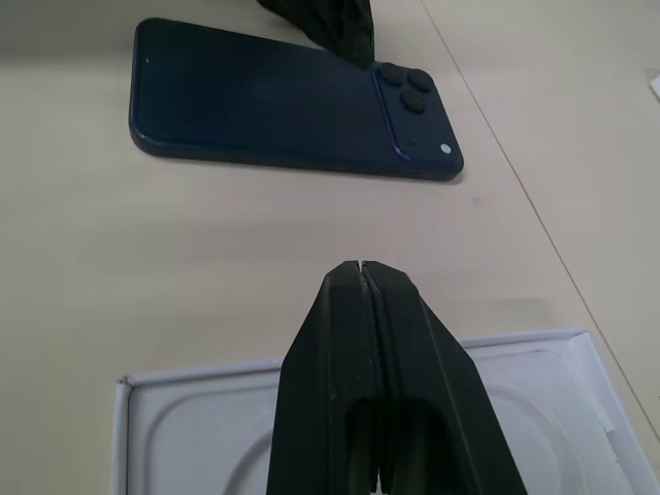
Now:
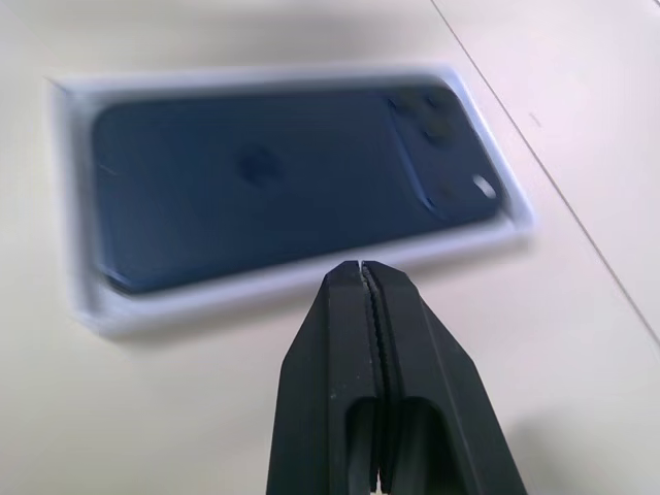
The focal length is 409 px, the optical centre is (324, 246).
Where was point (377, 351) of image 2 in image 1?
on the gripper
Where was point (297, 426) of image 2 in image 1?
on the gripper
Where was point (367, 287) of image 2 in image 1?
on the gripper
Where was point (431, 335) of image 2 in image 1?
on the gripper
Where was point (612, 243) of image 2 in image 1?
out of view
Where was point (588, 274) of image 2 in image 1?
out of view
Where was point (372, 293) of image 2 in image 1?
on the gripper
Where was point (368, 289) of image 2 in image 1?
on the gripper
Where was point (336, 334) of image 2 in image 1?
on the gripper
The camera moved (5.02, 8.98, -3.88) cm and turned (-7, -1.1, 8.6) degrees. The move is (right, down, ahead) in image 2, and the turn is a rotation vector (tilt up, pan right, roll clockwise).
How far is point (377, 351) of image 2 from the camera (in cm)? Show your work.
Same point in image 1: it moves with the camera, so can't triangulate
Depth ~ 6.6 cm
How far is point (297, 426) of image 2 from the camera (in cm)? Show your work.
Same point in image 1: it moves with the camera, so can't triangulate
Depth ~ 5.5 cm
